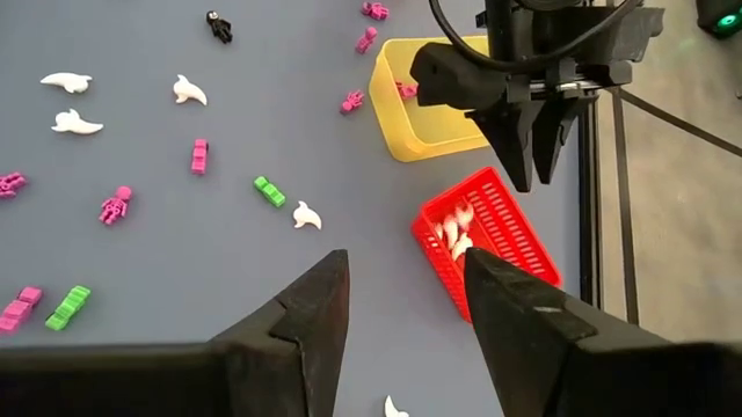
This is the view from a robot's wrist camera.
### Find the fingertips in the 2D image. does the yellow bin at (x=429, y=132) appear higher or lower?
In the 2D image, the yellow bin at (x=429, y=132) appears higher than the fingertips.

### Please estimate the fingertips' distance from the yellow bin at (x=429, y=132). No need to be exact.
Estimated at 38 cm.

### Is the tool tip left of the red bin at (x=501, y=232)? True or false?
true

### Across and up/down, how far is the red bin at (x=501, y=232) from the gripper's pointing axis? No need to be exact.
Shift 14 cm to the right and 13 cm down.

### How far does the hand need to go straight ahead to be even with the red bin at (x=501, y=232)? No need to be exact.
About 31 cm.

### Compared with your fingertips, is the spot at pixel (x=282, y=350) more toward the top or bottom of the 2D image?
The spot at pixel (x=282, y=350) is nearer the bottom of the 2D image than the fingertips.

